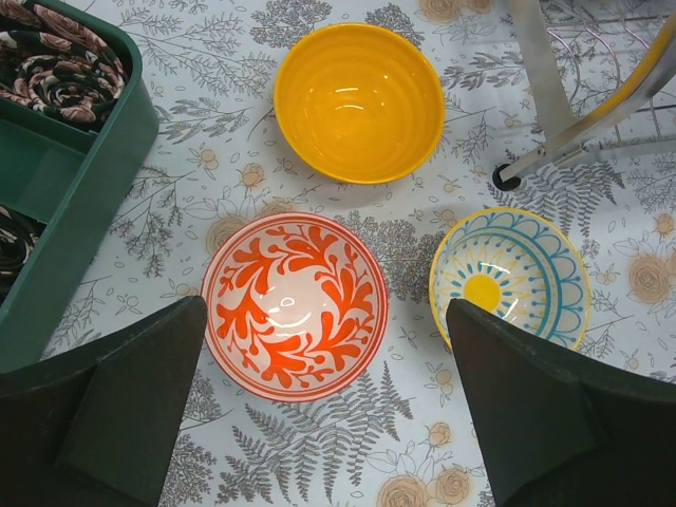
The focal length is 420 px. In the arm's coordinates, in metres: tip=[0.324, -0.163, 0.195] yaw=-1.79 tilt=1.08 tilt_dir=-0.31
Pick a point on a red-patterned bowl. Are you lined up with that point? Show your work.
Red-patterned bowl: pixel (294, 293)
Spot straight below the gripper: (293, 322)
Offset right in the image ≈ -0.001 m
Offset up in the image ≈ 0.021 m
Image right, in the arm's axes = (cos(yaw), sin(yaw)) = (cos(-1.79), sin(-1.79)) = (-0.217, -0.976)
Image up, in the arm's axes = (-sin(yaw), cos(yaw)) = (0.976, -0.217)
Move = offset right · image right + offset up · image up = -0.001 · (-0.217, -0.976) + 0.021 · (0.976, -0.217) = (0.021, -0.004) m
Goal = tip + move = (0.324, -0.163) + (0.021, -0.004) = (0.345, -0.167) m
Length of the move = √(0.021² + (-0.004)²) = 0.021 m
Lined up (within 0.02 m)? 0.021 ≥ 0.02, so no
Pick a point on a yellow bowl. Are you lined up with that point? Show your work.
Yellow bowl: pixel (360, 108)
Spot straight below the gripper: (293, 322)
Offset right in the image ≈ 0.051 m
Offset up in the image ≈ 0.173 m
Image right, in the arm's axes = (cos(yaw), sin(yaw)) = (cos(-1.79), sin(-1.79)) = (-0.217, -0.976)
Image up, in the arm's axes = (-sin(yaw), cos(yaw)) = (0.976, -0.217)
Move = offset right · image right + offset up · image up = 0.051 · (-0.217, -0.976) + 0.173 · (0.976, -0.217) = (0.158, -0.087) m
Goal = tip + move = (0.324, -0.163) + (0.158, -0.087) = (0.482, -0.250) m
Length of the move = √(0.158² + (-0.087)²) = 0.180 m
Lined up (within 0.02 m)? 0.180 ≥ 0.02, so no
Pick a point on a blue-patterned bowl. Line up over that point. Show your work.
Blue-patterned bowl: pixel (505, 261)
Spot straight below the gripper: (293, 322)
Offset right in the image ≈ 0.170 m
Offset up in the image ≈ 0.051 m
Image right, in the arm's axes = (cos(yaw), sin(yaw)) = (cos(-1.79), sin(-1.79)) = (-0.217, -0.976)
Image up, in the arm's axes = (-sin(yaw), cos(yaw)) = (0.976, -0.217)
Move = offset right · image right + offset up · image up = 0.170 · (-0.217, -0.976) + 0.051 · (0.976, -0.217) = (0.013, -0.177) m
Goal = tip + move = (0.324, -0.163) + (0.013, -0.177) = (0.337, -0.340) m
Length of the move = √(0.013² + (-0.177)²) = 0.177 m
Already lined up (within 0.02 m)? 0.177 ≥ 0.02, so no
